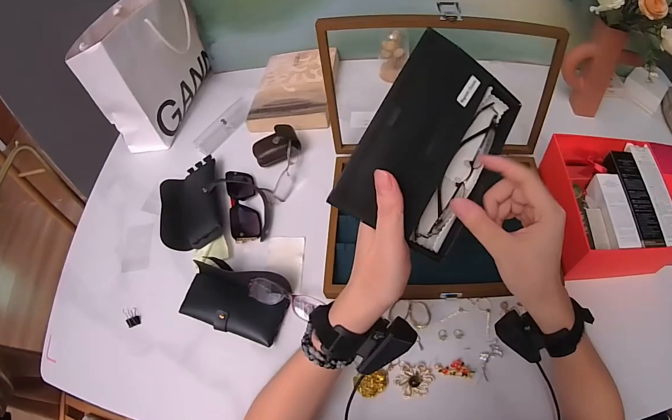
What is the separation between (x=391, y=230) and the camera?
0.866ft

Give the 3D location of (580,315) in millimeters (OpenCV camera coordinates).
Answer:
(239, 106, 282)

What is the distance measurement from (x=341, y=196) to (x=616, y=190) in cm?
44.9

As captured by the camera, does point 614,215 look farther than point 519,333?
Yes

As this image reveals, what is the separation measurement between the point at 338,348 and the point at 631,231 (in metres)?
0.440

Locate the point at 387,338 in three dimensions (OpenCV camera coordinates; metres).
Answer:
(0.045, 0.119, 0.313)

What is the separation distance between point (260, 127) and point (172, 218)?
0.266m

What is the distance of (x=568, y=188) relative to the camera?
44.7 cm

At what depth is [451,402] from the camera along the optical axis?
40.4 cm

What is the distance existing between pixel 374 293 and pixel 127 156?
2.486 ft

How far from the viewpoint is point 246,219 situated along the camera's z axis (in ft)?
2.039

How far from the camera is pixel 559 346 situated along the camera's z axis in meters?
0.283

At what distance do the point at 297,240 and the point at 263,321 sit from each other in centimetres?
14.8

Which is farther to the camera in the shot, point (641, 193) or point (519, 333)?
point (641, 193)

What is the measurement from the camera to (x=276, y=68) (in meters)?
0.803

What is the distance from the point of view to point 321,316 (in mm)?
319

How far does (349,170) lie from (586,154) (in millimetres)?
466

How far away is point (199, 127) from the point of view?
0.775m

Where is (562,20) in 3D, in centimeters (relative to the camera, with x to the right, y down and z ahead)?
(52.5, -45.8, 63.8)

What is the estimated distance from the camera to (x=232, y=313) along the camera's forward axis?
497 mm
